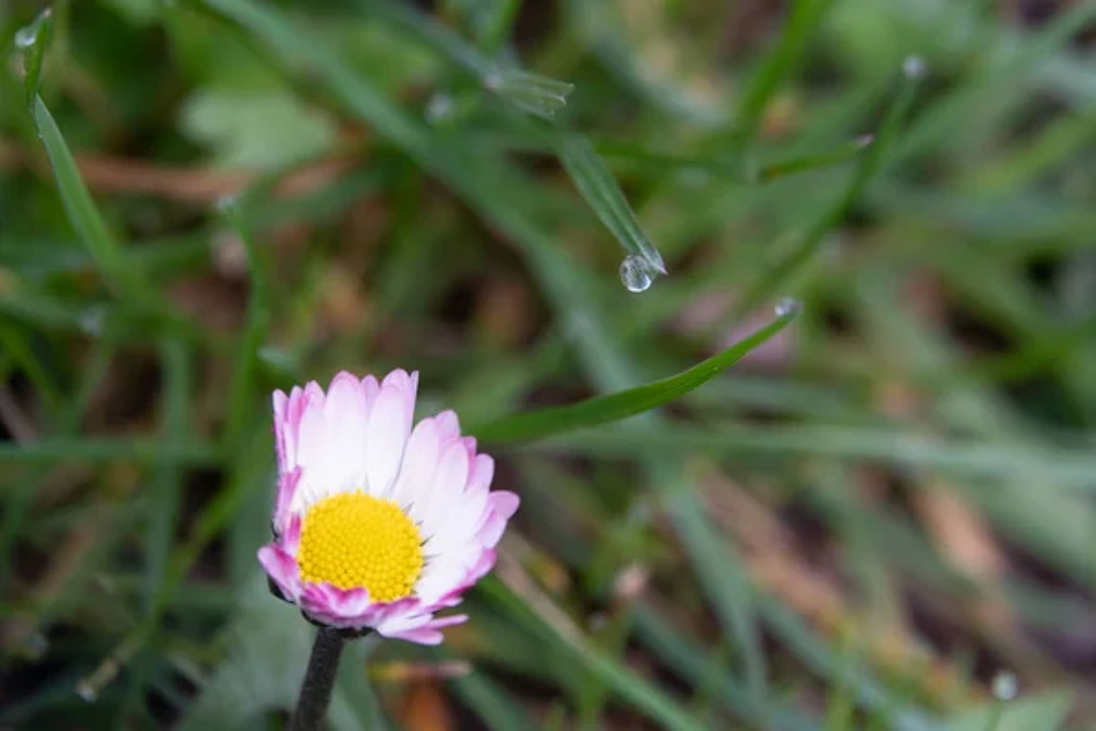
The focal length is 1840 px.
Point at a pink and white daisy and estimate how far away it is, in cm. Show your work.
Pixel: (377, 507)
Edge pixels: (333, 382), (432, 642)
Span in the image = √((432 − 333)² + (642 − 382)²) = 278 px
Physical span ≈ 1.9 cm
Depth = focal length × physical span ÷ span in the image = 1840 × 1.9 ÷ 278 = 12.6 cm
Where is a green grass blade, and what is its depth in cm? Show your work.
Pixel: (623, 397)
Edge pixels: (488, 441), (791, 317)
Span in the image = √((791 − 488)² + (441 − 317)²) = 327 px
Physical span ≈ 2.5 cm
Depth = focal length × physical span ÷ span in the image = 1840 × 2.5 ÷ 327 = 14.1 cm
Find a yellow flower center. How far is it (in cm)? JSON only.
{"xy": [360, 545], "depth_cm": 12.0}
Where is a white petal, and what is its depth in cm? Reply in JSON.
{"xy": [389, 432], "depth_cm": 12.6}
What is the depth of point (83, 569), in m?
0.159
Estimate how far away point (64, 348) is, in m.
0.175
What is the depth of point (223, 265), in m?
0.191
